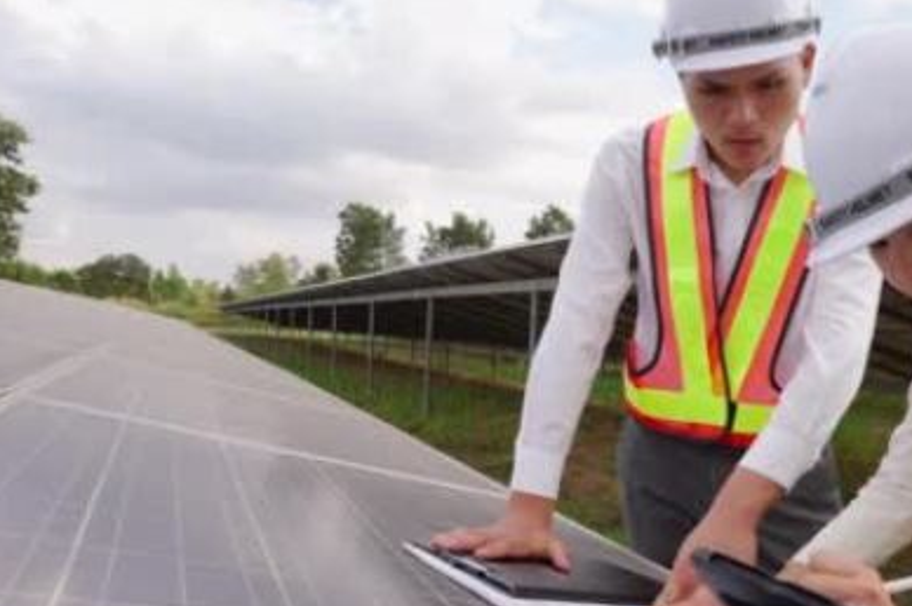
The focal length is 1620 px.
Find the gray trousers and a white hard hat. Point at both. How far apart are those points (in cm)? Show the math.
Gray trousers: at (694, 485), depth ≈ 251.2 cm
White hard hat: at (899, 130), depth ≈ 155.3 cm
Gap across the image ≈ 44.7 cm
Depth gap = 251.2 − 155.3 = 95.9 cm
Distance = √(gap across the image² + depth gap²) = √(44.7² + 95.9²) = 105.8 cm
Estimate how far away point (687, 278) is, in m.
2.411
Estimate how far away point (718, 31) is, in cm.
215.0
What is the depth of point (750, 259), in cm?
239.5
